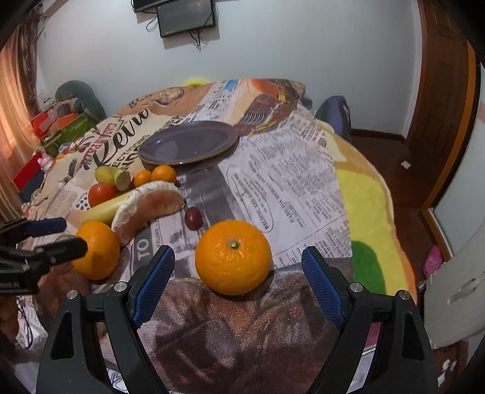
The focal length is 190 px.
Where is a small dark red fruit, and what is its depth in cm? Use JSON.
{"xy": [192, 219], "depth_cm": 20.7}
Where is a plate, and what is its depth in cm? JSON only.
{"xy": [194, 141], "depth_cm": 35.9}
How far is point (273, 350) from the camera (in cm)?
11.0
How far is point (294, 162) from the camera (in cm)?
28.1
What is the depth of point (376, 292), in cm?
13.6
